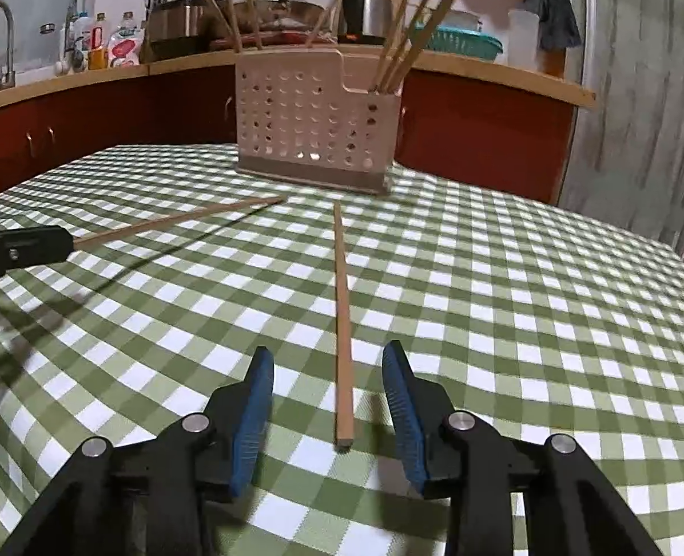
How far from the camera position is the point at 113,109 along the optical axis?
73.4cm

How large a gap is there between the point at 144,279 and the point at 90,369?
78 millimetres

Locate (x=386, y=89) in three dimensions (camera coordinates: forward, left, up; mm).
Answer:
(294, -44, 177)

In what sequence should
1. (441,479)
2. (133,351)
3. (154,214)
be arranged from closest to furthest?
(441,479)
(133,351)
(154,214)

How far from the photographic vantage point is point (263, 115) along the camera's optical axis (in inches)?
13.62

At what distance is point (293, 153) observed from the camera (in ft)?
1.166

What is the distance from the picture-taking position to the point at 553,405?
0.443ft

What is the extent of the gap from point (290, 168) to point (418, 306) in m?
0.237

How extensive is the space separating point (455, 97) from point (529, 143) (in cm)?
17.2

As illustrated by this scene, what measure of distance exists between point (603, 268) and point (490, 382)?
21.6 cm

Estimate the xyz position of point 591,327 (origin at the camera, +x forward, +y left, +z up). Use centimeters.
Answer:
(18.6, -16.4, -3.3)

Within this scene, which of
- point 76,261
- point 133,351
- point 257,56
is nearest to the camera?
point 133,351

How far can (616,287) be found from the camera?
0.766 feet

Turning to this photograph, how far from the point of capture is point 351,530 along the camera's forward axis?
0.299ft

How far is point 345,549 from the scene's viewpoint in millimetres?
85

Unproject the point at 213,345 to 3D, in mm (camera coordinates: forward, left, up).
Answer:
(158, 61, -33)

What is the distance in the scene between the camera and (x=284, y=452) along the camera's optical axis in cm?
11.5

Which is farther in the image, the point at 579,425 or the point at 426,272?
the point at 426,272

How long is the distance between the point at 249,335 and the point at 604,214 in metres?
1.650

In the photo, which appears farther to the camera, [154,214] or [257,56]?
[257,56]

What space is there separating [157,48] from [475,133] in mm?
1006

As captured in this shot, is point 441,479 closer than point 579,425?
Yes

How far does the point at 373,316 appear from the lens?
187 millimetres
